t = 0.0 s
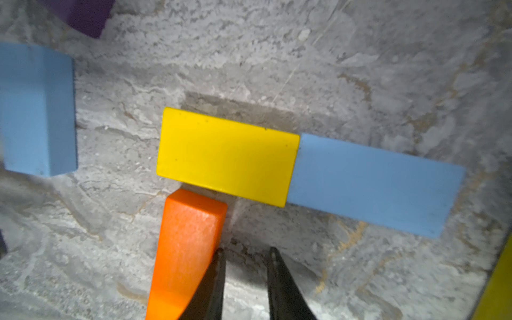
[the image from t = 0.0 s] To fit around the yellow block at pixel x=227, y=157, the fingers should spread 2.8 cm.
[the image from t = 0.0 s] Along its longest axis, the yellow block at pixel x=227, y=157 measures 5.7 cm.
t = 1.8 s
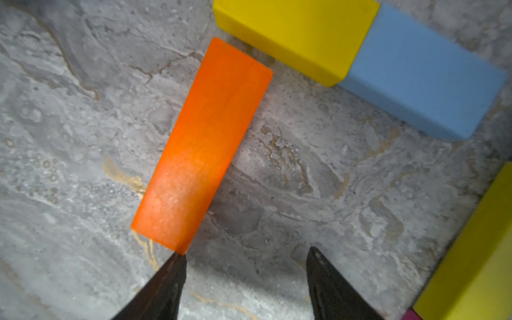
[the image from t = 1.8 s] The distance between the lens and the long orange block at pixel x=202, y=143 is 7.8 cm.
